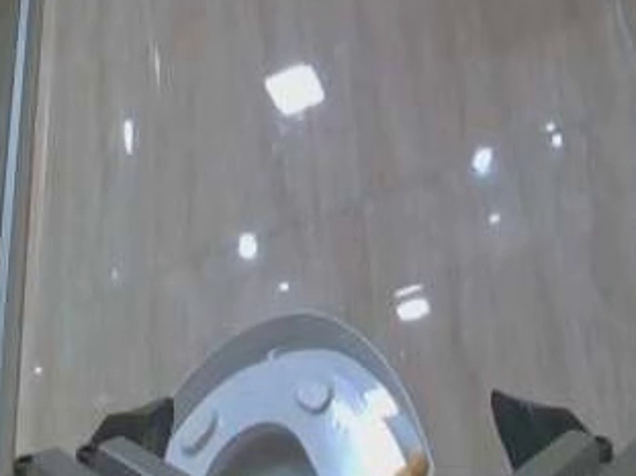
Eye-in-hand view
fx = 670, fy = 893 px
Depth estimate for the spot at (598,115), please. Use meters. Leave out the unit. 0.913
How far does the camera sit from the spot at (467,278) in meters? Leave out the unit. 0.896
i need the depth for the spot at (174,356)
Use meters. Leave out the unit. 1.061
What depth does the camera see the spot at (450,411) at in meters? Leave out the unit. 0.854
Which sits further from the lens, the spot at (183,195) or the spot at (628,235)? spot at (183,195)
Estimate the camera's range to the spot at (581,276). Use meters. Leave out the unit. 0.833
